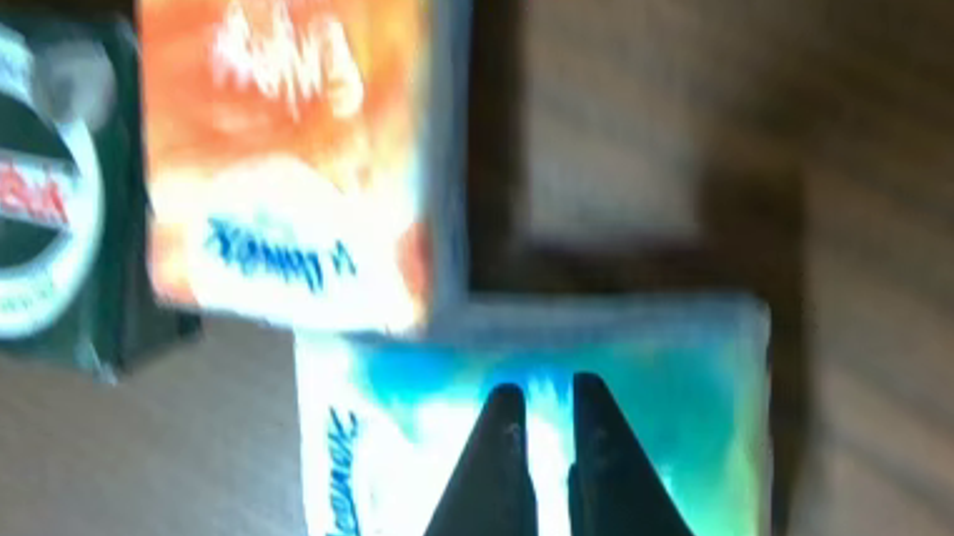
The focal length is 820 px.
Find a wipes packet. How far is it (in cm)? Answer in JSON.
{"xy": [502, 412], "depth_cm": 8.4}
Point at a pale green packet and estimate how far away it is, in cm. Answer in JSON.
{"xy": [674, 349], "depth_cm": 11.5}
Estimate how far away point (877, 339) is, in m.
0.135
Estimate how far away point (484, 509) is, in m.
0.066
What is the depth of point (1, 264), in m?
0.144
